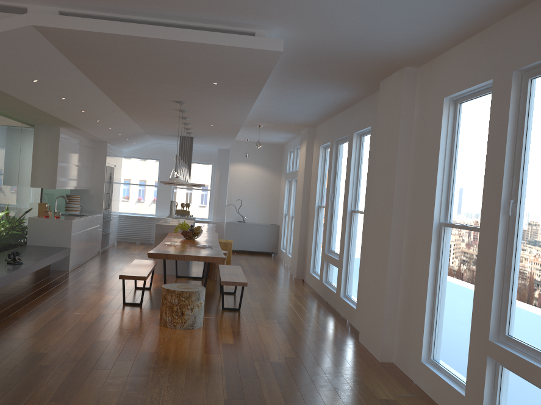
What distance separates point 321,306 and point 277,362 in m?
2.69

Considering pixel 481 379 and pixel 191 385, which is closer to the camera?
pixel 481 379

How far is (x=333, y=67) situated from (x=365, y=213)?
1.82 meters

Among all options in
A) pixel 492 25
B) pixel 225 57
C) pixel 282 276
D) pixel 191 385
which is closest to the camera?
pixel 492 25

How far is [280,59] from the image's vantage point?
4.99 metres

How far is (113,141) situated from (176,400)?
8194mm

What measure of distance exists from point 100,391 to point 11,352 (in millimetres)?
1168

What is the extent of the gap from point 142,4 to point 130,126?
6145mm

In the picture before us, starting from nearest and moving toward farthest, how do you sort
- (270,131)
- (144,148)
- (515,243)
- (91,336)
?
1. (515,243)
2. (91,336)
3. (270,131)
4. (144,148)

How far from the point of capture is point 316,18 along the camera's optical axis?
379 centimetres

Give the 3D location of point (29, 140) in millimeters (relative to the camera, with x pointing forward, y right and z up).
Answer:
(8314, -3717, 950)

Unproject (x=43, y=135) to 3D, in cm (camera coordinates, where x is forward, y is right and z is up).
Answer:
(848, -357, 105)

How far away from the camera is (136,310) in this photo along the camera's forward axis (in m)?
6.21

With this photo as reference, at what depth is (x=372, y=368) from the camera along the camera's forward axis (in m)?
4.74

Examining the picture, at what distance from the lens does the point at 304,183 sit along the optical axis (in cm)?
963

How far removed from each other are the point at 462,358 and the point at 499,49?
2136 mm

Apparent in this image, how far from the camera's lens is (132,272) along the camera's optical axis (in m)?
6.54

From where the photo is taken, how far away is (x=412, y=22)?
372 centimetres

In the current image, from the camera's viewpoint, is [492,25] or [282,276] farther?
[282,276]

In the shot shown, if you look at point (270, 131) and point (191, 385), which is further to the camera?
point (270, 131)

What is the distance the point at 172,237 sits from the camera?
26.7 ft

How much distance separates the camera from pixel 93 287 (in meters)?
7.40

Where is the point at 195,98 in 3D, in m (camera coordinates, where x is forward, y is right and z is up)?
(6.39, -0.89, 1.23)
